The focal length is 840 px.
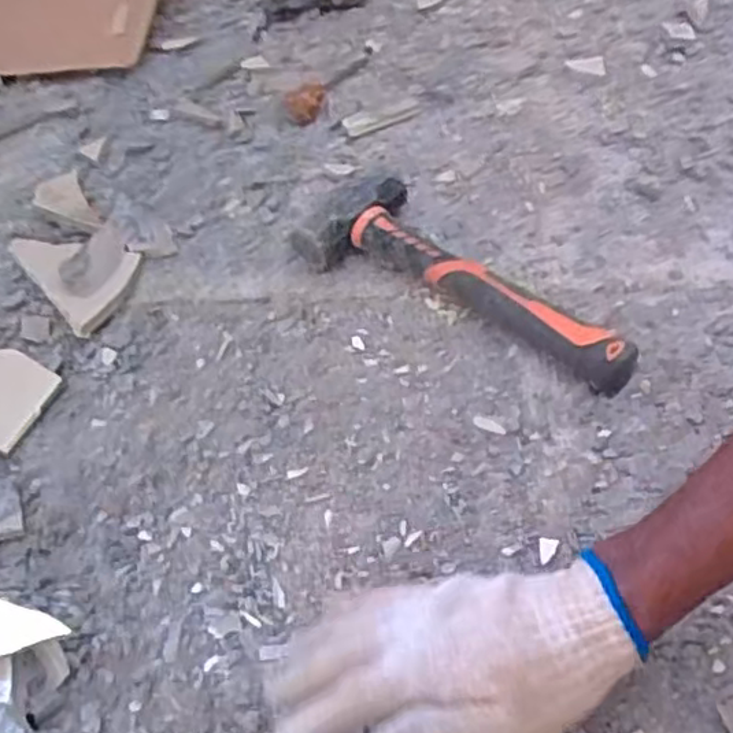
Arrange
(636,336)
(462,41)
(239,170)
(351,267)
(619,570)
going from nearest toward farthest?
(619,570), (636,336), (351,267), (239,170), (462,41)

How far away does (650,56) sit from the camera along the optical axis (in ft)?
2.638

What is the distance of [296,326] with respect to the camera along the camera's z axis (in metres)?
0.633

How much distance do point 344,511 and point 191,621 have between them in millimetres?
114

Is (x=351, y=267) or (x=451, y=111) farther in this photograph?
(x=451, y=111)

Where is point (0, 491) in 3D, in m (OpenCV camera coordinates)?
(-0.234, 0.081, 0.550)

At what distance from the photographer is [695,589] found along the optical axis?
1.298 feet

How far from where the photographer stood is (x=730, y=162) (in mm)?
709

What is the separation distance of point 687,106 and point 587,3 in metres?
0.183

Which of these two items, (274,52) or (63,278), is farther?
(274,52)

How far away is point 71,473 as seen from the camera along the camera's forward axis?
573 millimetres

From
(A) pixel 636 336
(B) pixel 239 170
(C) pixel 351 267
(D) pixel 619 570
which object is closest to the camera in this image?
(D) pixel 619 570

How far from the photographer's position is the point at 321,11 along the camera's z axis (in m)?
0.846

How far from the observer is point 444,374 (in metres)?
0.596

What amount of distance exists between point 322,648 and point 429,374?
22.2 centimetres

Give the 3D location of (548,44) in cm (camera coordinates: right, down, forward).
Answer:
(17.7, -31.0, 82.5)

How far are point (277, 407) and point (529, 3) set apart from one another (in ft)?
1.775

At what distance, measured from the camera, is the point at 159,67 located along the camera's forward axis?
815mm

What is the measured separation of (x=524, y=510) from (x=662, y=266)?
24.6cm

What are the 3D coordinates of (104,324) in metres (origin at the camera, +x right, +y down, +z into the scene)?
(-0.193, -0.030, 0.639)

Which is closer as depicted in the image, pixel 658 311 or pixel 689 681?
pixel 689 681

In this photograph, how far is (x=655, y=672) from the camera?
451mm

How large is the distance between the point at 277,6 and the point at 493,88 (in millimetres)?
227
